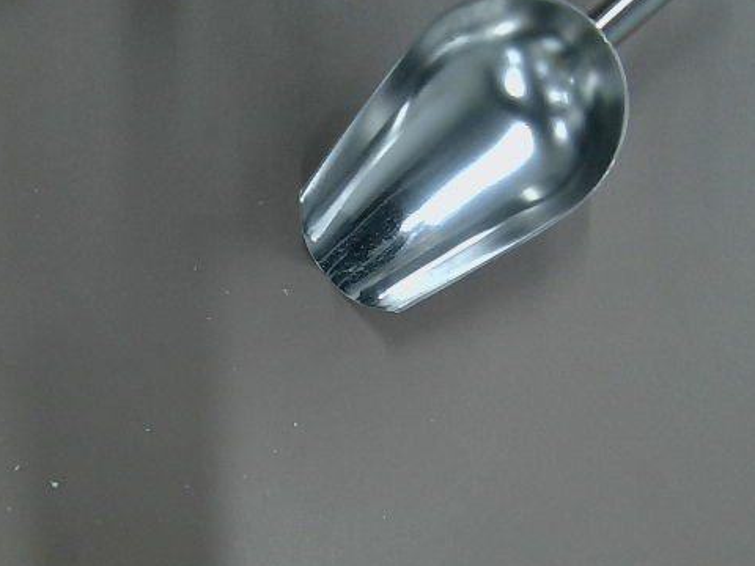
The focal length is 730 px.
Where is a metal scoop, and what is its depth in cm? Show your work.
Position in the image: (488, 134)
Edge pixels: (406, 55), (577, 203)
Apparent size = √((577 − 406)² + (203 − 55)²) = 226 px
True size ≈ 9.6 cm
Depth = focal length × true size ÷ apparent size = 730 × 9.6 ÷ 226 = 31.0 cm
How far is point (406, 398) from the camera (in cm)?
34.4
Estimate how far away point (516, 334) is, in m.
0.343
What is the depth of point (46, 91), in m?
0.340
